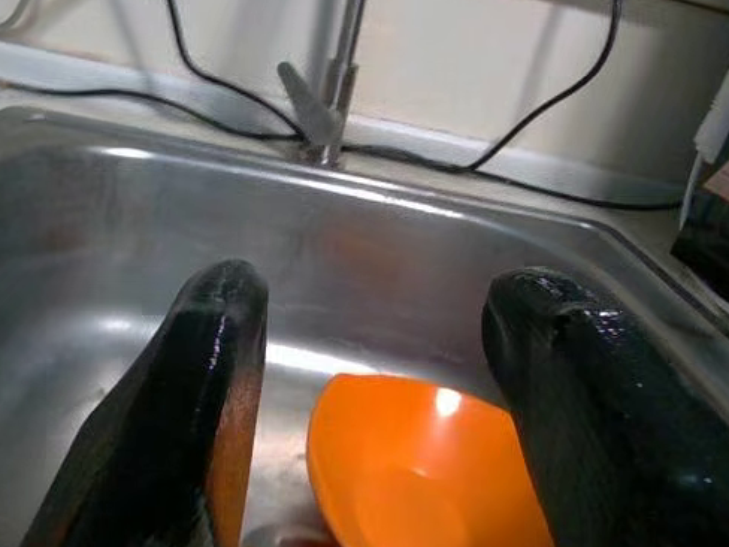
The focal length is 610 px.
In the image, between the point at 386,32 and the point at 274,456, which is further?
the point at 386,32

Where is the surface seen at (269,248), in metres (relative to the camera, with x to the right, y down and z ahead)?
(-0.084, -0.023, 0.522)

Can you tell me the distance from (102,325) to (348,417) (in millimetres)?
231

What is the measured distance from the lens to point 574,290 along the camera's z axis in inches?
3.50

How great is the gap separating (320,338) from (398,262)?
0.104 metres

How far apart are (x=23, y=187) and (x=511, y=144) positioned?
45.3 cm

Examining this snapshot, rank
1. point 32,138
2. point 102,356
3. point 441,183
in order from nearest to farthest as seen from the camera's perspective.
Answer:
point 32,138
point 102,356
point 441,183

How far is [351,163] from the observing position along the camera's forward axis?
561mm

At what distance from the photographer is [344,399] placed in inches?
18.29

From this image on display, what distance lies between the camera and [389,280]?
0.547 m

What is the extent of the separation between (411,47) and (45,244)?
37.1cm

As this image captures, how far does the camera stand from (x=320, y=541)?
42.2cm

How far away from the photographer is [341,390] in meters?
0.467

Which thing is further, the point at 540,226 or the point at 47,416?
the point at 540,226

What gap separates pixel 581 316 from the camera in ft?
0.254

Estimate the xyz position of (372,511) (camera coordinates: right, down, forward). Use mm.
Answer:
(5, 172, 443)

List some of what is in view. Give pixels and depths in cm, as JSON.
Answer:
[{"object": "tilted orange bowl", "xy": [429, 498], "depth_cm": 47.0}]

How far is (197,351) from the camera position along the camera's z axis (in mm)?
69
